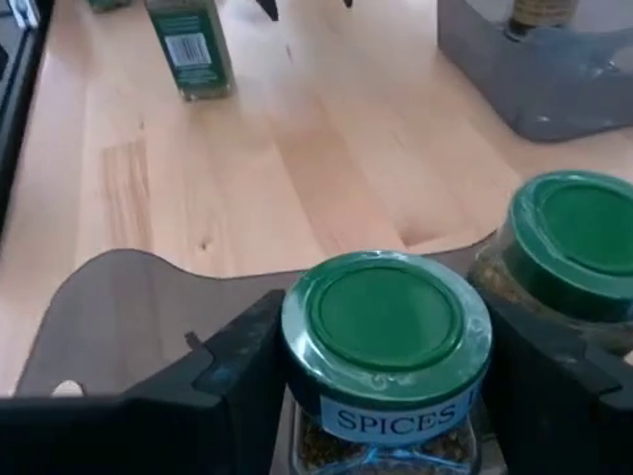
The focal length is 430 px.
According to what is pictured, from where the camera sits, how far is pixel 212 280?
0.248m

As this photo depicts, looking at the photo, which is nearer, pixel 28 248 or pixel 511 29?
pixel 28 248

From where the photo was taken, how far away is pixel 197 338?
0.738 feet

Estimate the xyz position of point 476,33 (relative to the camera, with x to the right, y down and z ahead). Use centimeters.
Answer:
(12.0, -15.3, 31.5)

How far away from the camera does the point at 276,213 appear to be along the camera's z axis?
277 mm

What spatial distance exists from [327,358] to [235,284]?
0.560ft

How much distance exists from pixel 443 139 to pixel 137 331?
0.234 meters

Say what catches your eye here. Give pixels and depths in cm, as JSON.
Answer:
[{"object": "green jar", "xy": [384, 329], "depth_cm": 8.5}]

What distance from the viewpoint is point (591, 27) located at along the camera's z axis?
14.65 inches

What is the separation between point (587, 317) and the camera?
116 mm

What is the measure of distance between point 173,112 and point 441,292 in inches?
12.87

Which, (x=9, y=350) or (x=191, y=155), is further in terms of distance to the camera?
(x=191, y=155)

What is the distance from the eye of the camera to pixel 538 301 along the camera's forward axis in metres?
0.122

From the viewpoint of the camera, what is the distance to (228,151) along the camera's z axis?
322 mm

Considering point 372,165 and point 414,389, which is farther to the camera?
point 372,165

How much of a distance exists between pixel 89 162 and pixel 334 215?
0.637 feet

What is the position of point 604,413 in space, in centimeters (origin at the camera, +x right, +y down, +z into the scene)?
(4.0, 2.4, 5.6)

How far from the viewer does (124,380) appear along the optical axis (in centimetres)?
21.5
